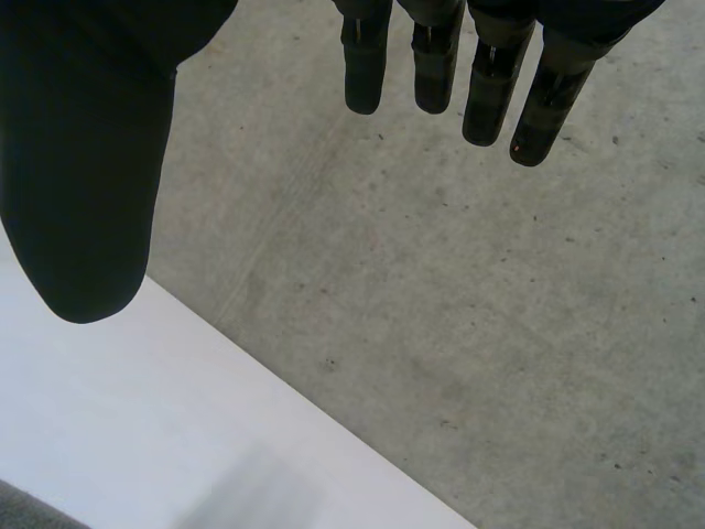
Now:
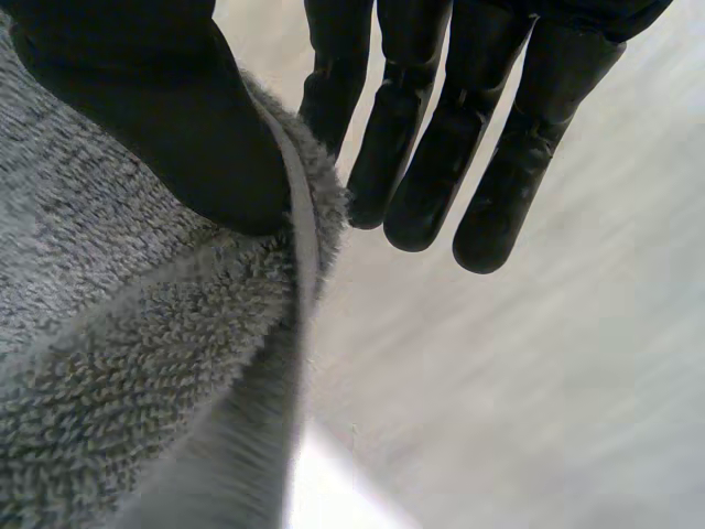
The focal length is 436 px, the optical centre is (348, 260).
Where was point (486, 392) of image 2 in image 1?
[379, 322]
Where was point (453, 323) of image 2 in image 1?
[356, 276]
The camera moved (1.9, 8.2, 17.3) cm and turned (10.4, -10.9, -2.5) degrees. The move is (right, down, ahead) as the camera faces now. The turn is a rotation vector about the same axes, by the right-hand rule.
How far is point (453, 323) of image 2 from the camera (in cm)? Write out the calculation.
Match in image 1: (356, 276)
Lens distortion: small
With the camera's turn undone = (356, 276) rotated by (-10.4, 10.9, 2.5) degrees = (439, 360)
Parallax in y = 360 − 323 = 37 px
Pixels from centre = 360 − 260 = 100 px
Depth = (focal length × move down − pixels from centre × move ahead) / parallax = (436 × 8.2 − 100 × 17.3) / 37 = (3575.2 − 1730) / 37 = 1845.2 / 37 = 49.9 cm
